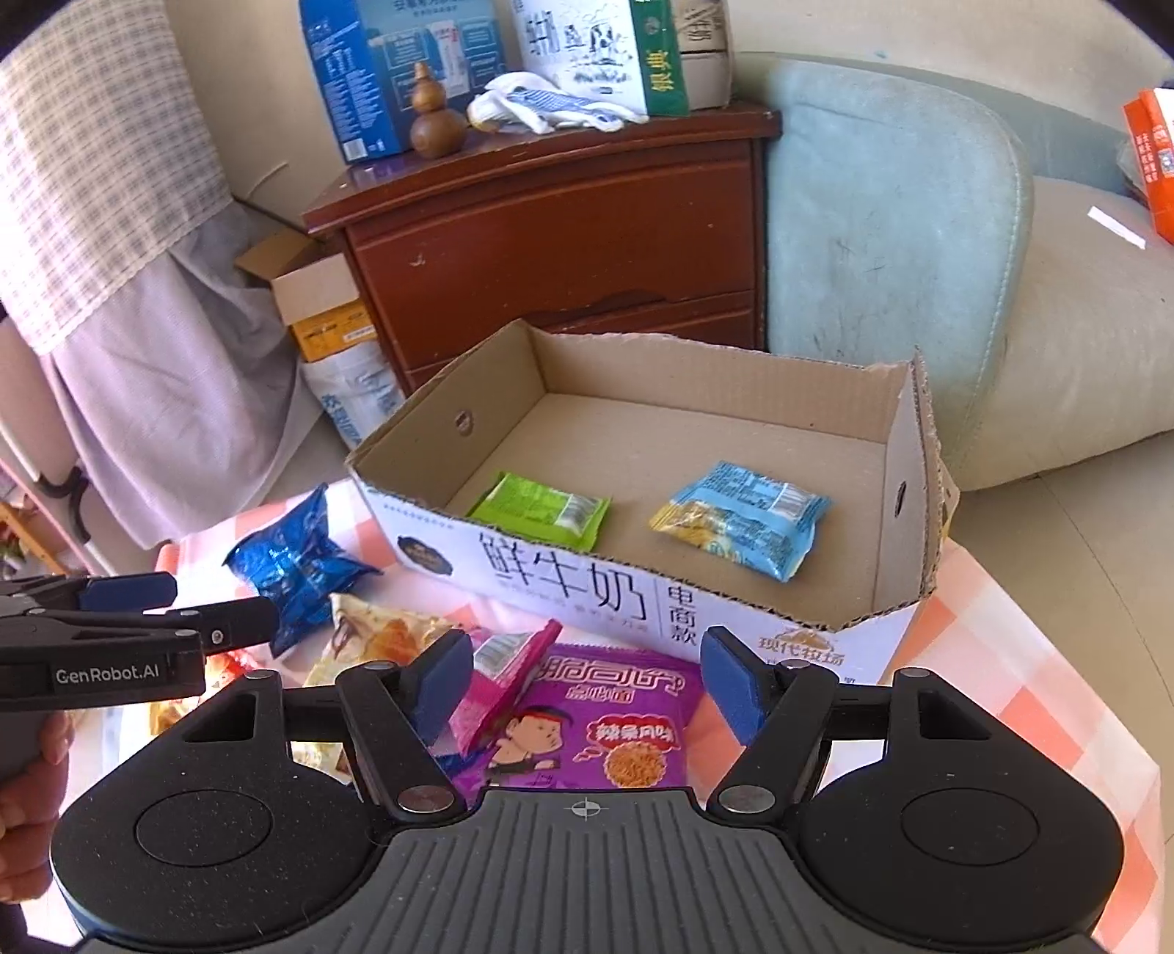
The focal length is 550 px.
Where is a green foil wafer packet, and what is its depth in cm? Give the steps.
Location: (541, 511)
Endpoints: (484, 496), (600, 527)
Size in pixels = sqrt((600 - 484)^2 + (527 - 496)^2) = 120 px
Physical size ≈ 7.3 cm
Depth = focal length * physical size / size in pixels = 550 * 7.3 / 120 = 33.5 cm
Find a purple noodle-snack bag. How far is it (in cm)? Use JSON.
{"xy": [608, 723], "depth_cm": 20.4}
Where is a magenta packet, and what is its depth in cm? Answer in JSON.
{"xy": [505, 682], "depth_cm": 21.7}
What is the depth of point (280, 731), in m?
0.065
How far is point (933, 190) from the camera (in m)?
0.280
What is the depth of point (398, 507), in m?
0.277
